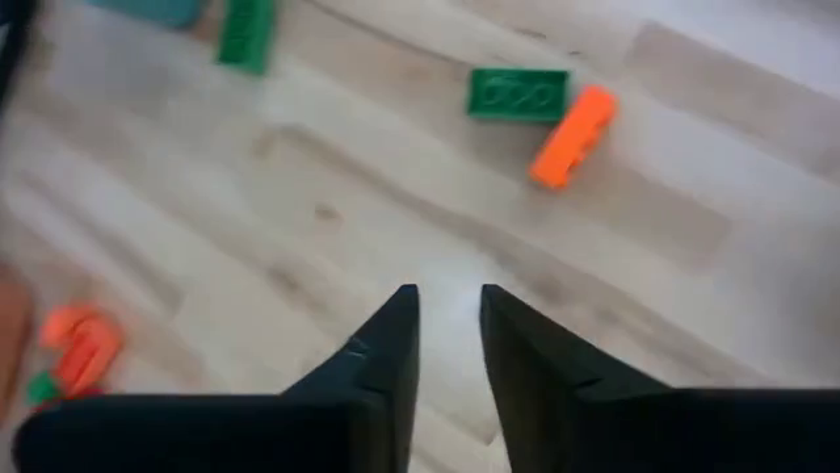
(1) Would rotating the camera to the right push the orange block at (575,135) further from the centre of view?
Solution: no
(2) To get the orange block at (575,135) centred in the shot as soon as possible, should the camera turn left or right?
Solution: right
